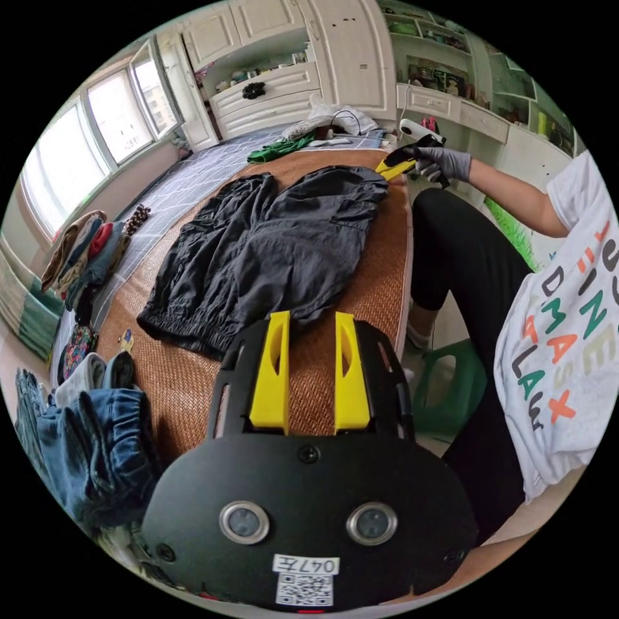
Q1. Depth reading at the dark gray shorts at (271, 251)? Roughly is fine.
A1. 29 cm

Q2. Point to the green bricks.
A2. green bricks not found

